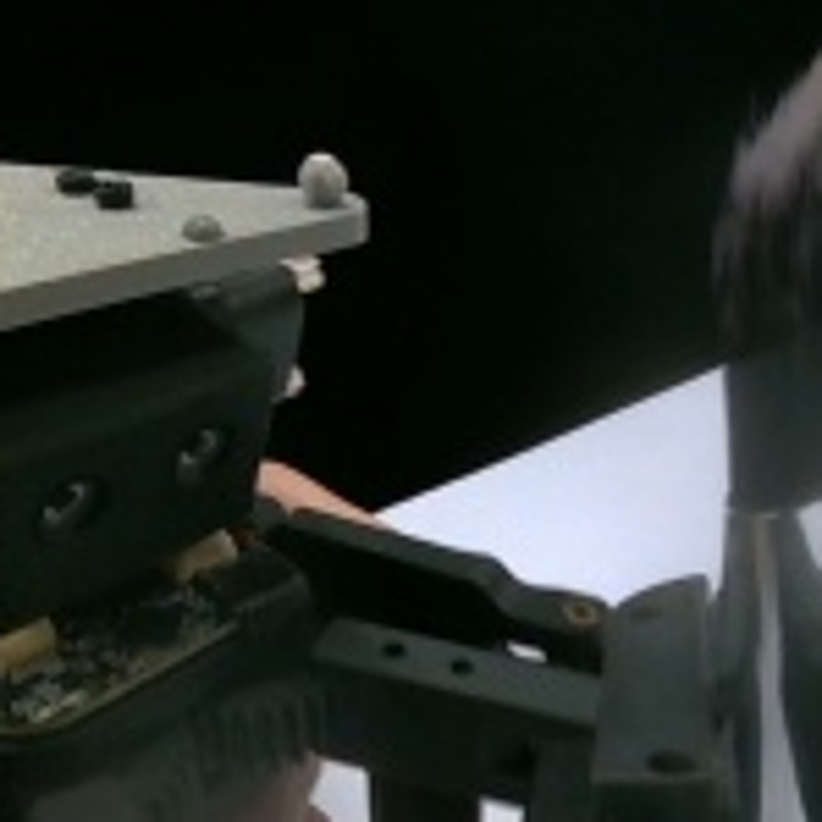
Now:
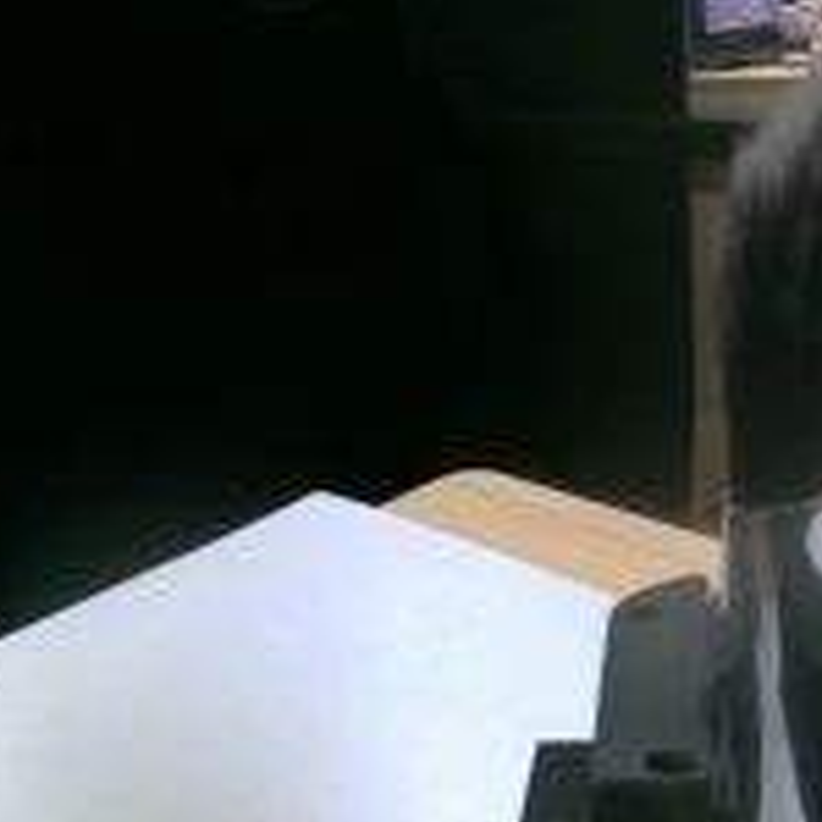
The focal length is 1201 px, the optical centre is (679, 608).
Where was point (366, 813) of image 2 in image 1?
out of view
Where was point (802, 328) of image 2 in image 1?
on the gripper
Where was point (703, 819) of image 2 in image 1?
on the gripper
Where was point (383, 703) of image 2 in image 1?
out of view
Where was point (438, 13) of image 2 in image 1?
out of view
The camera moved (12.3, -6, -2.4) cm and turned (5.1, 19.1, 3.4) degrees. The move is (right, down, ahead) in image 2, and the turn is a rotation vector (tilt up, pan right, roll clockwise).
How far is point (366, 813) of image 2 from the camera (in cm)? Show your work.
Same point in image 1: out of view, so can't triangulate
Depth ≈ 41.1 cm
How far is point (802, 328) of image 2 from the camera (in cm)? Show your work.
Same point in image 1: it moves with the camera, so can't triangulate
Depth ≈ 7.5 cm
